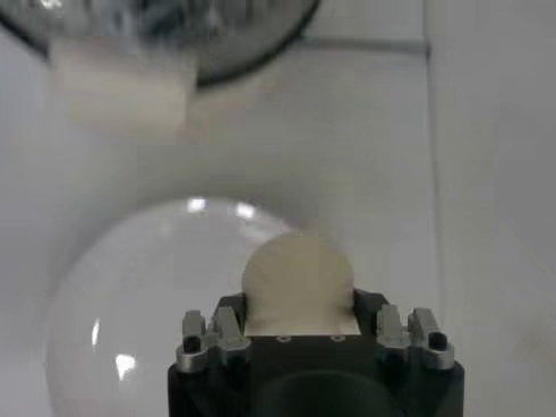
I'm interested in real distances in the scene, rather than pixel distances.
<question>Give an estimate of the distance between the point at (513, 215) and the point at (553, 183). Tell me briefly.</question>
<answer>It comes to 5.4 cm.</answer>
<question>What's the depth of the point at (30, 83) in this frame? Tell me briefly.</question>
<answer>40.2 cm, roughly.</answer>
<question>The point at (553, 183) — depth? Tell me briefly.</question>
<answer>Around 33.9 cm.</answer>
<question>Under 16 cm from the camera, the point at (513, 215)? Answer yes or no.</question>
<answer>No</answer>
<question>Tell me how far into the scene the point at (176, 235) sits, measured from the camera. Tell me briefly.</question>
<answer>40.6 cm from the camera.</answer>
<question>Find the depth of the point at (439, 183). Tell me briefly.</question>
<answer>49.6 cm, roughly.</answer>
